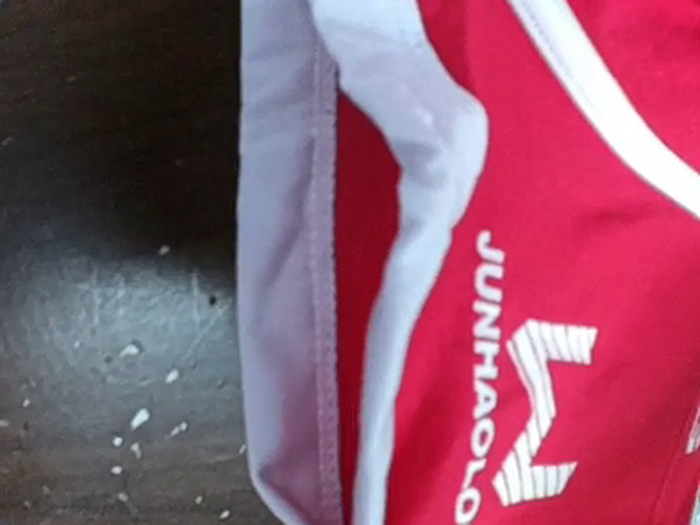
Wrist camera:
The spot at 579,147 has a depth from the camera of 13.2 centimeters.
The 3D distance between the spot at 240,243 and the spot at 579,147 comes to 8.0 centimeters.
Measured from the camera, the spot at 695,256 sits behind the spot at 236,145 by 3.6 centimeters.
The spot at 184,56 sits 10.8 centimeters from the camera.
The spot at 240,243 has a depth from the camera of 11.8 centimeters.
The spot at 45,320 appears at a camera distance of 12.2 centimeters.
